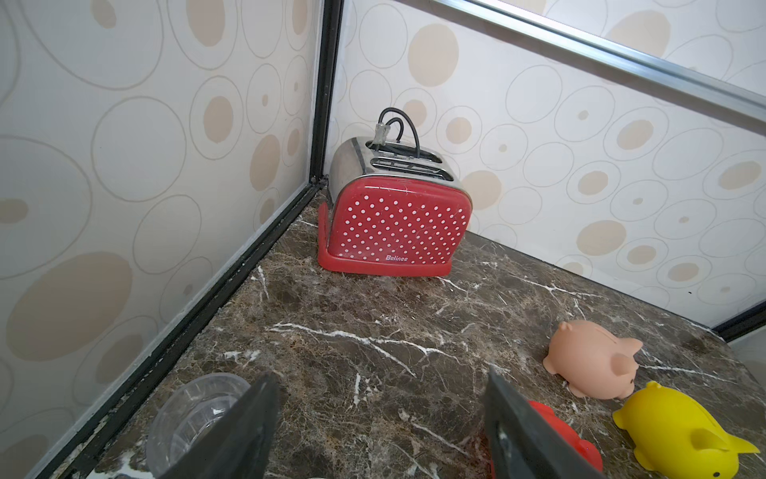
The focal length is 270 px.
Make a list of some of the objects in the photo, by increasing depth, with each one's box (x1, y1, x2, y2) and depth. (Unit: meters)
- clear glass bowl: [146, 373, 250, 477], 0.267 m
- yellow toy: [613, 381, 760, 479], 0.368 m
- pink piggy toy: [543, 320, 643, 400], 0.416 m
- red polka dot toaster: [318, 137, 472, 276], 0.432 m

